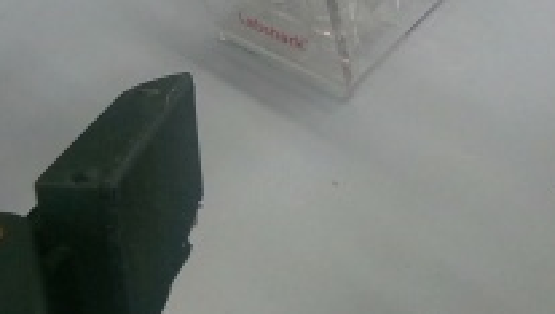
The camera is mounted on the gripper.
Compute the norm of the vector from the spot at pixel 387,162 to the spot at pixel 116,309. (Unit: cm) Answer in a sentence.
A straight line from the spot at pixel 387,162 to the spot at pixel 116,309 would be 13.6 centimetres long.
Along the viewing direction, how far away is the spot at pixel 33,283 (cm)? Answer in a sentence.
The z-distance from the camera to the spot at pixel 33,283 is 6.6 centimetres.
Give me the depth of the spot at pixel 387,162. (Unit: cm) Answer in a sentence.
The range from the camera to the spot at pixel 387,162 is 19.9 centimetres.
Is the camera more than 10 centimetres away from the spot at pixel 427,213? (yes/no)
yes
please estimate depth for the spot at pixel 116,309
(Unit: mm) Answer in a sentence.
From the viewpoint of this photo, the spot at pixel 116,309 is 77 millimetres away.
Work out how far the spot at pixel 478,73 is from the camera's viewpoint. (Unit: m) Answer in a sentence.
From the viewpoint of this photo, the spot at pixel 478,73 is 0.214 metres away.
